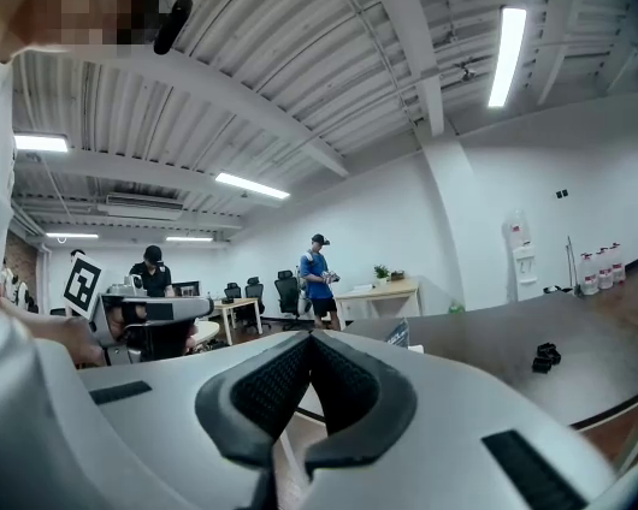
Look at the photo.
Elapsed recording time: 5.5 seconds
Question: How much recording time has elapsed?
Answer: 5.5 seconds of recording time have elapsed.

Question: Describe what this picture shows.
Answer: A wide-angle view over a gripper with dark jaws shows a white-walled office with desks, black chairs, a dark tabletop and people wearing caps.

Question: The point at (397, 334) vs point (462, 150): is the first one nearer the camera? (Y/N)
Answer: Y

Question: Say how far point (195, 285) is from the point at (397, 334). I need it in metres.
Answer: 6.29

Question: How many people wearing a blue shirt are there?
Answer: There is one person in a blue shirt.

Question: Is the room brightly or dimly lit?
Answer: The room is brightly lit by long ceiling lights.

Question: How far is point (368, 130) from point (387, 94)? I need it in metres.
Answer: 1.11

